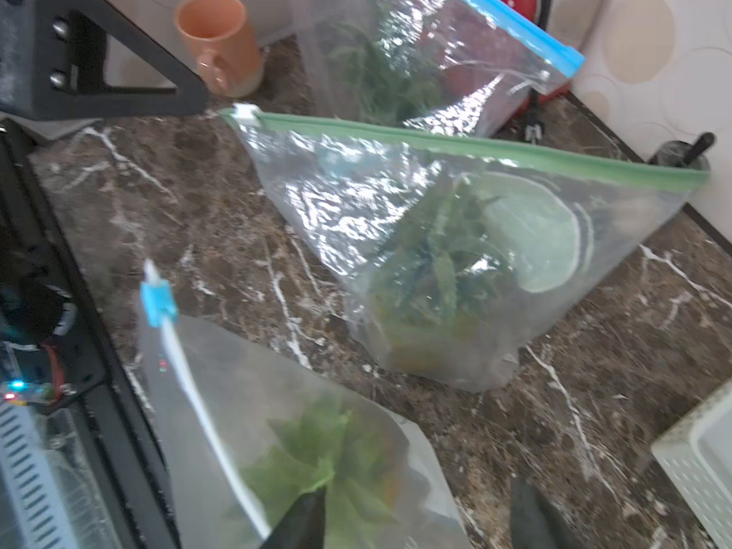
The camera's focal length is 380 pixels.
distance camera the point at (677, 422)
I need it in millimeters.
=> 388 mm
How far off is the point at (592, 50) from the point at (377, 206) (millimeters)?
=> 555 mm
What is the depth value of the point at (592, 50) (millimeters)?
=> 559 mm
Camera-to-point at (34, 25) range (millimeters)?
=> 195 mm
Give me the range from the camera to the point at (607, 74). I need it in millimeters.
=> 554 mm
Please verify whether the lens is less than 300 mm from the point at (18, 2).
=> Yes
how far away is the point at (377, 206) from the camera in this shot
I need it in millimeters.
=> 228 mm
Say the depth of the point at (629, 20). I need it in millimeters.
=> 494 mm
